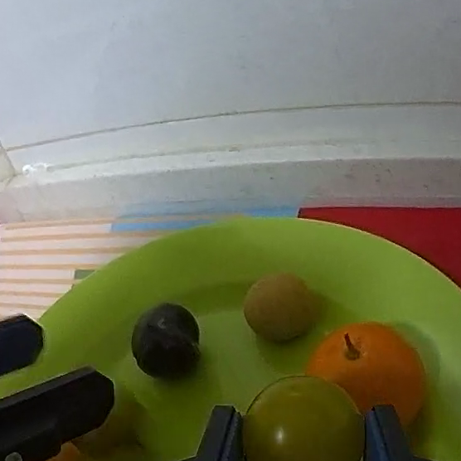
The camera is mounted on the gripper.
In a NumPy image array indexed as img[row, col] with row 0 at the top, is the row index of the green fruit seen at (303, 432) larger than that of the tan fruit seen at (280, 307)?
yes
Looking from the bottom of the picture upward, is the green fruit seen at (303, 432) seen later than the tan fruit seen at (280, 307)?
no
